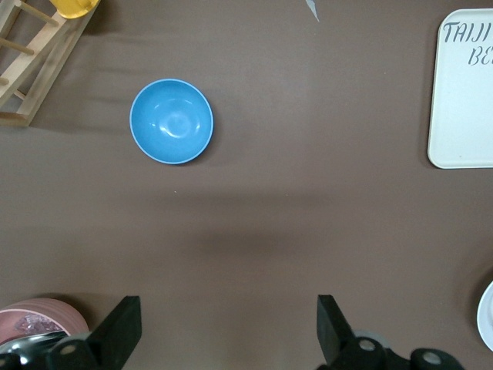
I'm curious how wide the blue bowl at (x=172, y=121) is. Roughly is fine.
The blue bowl at (x=172, y=121): about 13 cm.
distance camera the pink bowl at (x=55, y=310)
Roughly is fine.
54 cm from the camera.
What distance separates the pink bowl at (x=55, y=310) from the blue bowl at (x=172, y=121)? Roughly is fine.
Around 40 cm, point to point.
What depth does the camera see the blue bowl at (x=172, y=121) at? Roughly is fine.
52 cm, roughly.
